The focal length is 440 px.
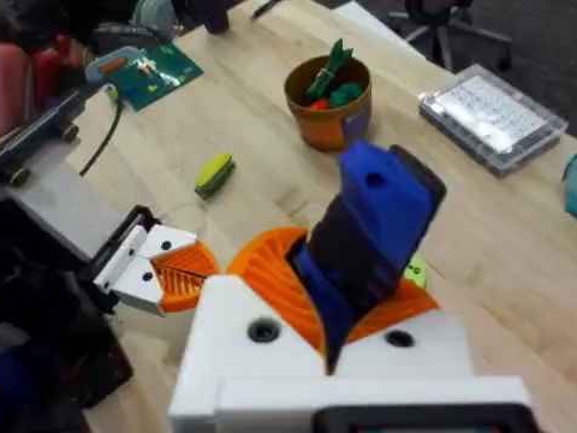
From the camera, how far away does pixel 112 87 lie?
38.45 inches

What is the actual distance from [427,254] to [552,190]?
0.711 feet

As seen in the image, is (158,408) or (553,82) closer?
(158,408)

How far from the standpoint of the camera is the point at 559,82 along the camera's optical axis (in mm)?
1944

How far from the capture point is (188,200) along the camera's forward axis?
2.459ft

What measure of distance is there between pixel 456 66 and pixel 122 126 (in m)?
1.76

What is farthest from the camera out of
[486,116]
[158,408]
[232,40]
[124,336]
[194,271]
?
[232,40]

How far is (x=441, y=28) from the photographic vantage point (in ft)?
6.25

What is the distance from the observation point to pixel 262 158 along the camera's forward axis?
77.5 centimetres

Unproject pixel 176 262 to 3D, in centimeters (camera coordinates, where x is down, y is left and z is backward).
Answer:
(4.6, 11.2, -44.9)

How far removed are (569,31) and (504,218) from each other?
6.890 feet

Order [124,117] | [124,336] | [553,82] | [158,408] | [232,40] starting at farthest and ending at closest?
[553,82], [232,40], [124,117], [124,336], [158,408]

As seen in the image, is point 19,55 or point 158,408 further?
point 19,55

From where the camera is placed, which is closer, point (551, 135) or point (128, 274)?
point (128, 274)

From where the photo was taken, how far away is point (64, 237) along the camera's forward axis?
0.43 metres

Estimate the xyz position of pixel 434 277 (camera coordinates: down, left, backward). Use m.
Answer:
(0.082, -0.196, -0.581)

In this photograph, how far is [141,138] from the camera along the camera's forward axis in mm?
869

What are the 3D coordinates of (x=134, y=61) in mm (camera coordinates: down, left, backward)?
(-356, 354, -1029)

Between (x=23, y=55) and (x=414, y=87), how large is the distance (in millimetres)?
905

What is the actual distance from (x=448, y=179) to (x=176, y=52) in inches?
27.62

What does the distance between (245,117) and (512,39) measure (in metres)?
1.95

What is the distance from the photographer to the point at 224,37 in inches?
40.66

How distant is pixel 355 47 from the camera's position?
3.024ft
